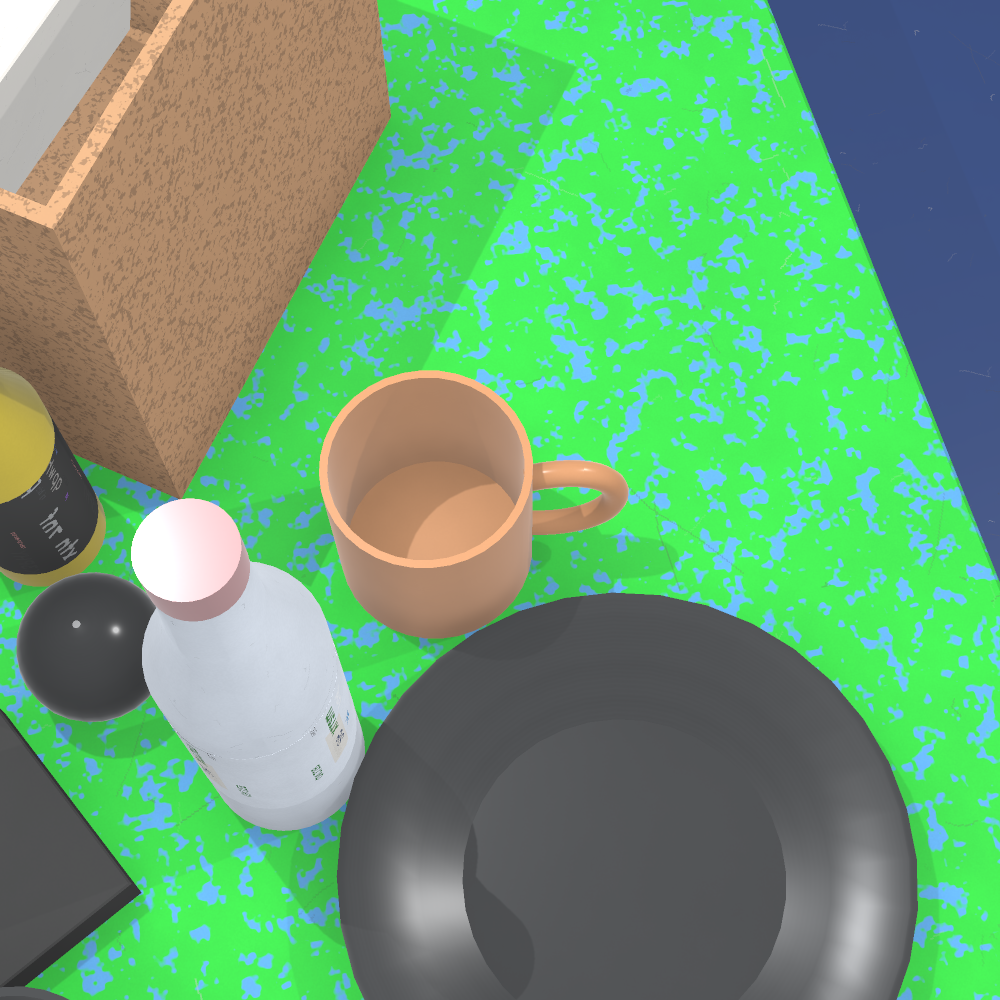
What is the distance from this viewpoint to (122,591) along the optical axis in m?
0.695

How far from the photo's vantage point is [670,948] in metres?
0.687

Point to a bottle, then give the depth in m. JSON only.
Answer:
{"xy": [245, 670], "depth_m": 0.555}

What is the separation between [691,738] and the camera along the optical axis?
71.6 cm

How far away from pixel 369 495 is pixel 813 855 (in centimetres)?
22.5

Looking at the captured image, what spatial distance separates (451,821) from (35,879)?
0.507 feet

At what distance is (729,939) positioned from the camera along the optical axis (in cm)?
68.8

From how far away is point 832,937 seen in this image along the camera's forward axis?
2.232ft

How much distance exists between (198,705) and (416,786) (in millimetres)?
153

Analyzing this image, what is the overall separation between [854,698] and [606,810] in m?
0.108

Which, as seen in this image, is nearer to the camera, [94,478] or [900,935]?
[900,935]

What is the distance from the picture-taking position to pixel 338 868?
681 mm

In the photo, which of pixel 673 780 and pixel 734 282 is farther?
pixel 734 282

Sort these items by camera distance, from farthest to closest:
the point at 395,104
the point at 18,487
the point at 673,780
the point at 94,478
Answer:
the point at 395,104 > the point at 94,478 > the point at 673,780 > the point at 18,487

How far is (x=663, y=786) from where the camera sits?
2.326ft

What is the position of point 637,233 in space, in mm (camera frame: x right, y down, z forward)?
(59, -115, 802)

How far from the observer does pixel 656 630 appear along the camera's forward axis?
0.717 meters

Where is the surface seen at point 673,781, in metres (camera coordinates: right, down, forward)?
(0.066, 0.107, 0.710)
